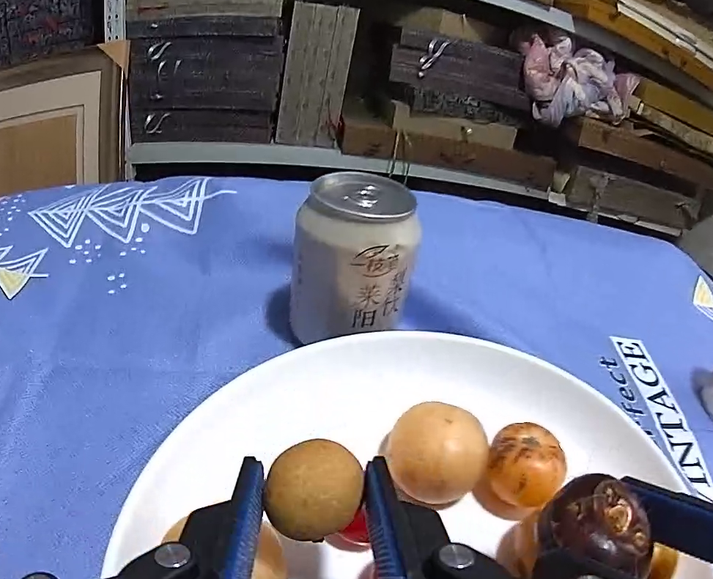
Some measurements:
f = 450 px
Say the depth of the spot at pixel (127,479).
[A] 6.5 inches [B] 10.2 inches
A
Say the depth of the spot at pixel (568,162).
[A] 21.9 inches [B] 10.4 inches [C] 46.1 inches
C
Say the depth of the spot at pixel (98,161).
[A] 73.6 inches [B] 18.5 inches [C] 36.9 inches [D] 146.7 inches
C
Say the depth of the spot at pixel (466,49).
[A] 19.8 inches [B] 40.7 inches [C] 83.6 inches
B
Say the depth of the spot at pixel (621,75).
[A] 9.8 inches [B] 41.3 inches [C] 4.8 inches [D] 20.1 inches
B
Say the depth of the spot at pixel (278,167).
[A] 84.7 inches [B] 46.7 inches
B
